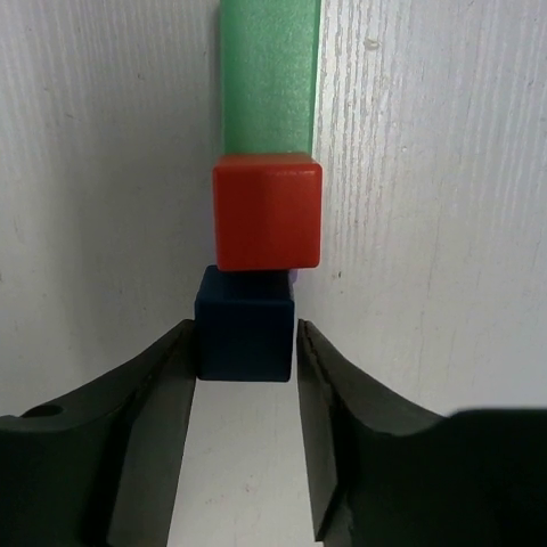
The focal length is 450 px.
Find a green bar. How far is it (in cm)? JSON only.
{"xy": [269, 37], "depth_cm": 13.4}
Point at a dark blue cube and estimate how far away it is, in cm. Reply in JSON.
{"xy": [244, 308], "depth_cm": 13.3}
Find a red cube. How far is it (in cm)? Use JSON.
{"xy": [267, 193], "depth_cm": 12.1}
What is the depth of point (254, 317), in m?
0.134
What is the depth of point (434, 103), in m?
0.169
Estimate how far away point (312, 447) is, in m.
0.100
